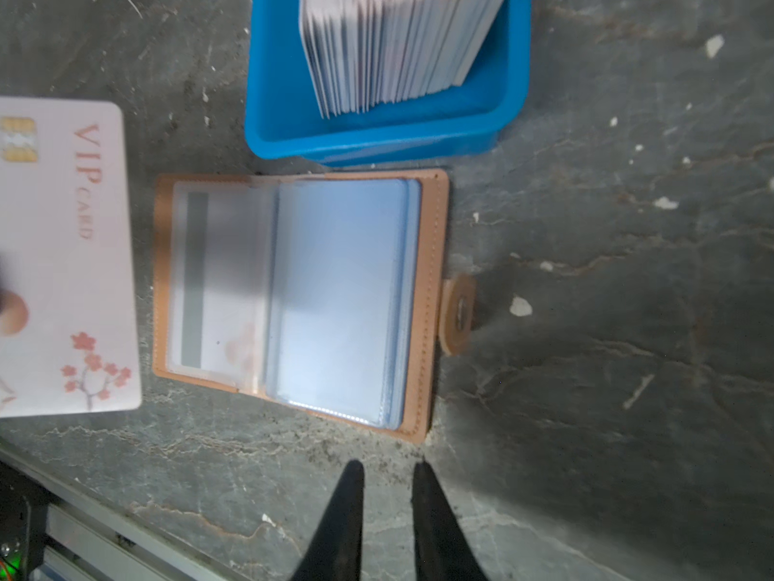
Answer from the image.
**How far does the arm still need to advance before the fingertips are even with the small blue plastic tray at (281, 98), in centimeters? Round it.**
8

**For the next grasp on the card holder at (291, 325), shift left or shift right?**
left

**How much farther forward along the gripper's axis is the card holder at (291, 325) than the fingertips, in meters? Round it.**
0.07

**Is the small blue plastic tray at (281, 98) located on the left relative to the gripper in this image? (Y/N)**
Y

